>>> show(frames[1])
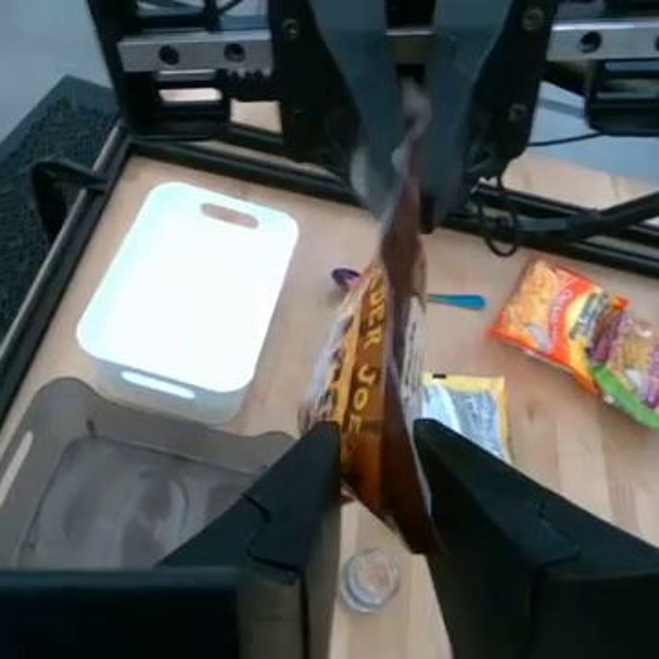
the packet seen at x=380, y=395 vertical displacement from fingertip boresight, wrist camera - 0.5 inches up
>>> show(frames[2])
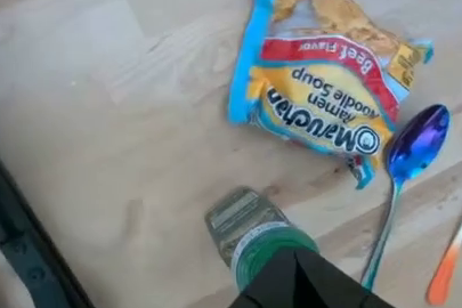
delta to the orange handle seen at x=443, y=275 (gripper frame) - 6.3 inches right, 5.0 inches down, 7.6 inches forward
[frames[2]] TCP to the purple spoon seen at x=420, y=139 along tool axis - 7.1 inches
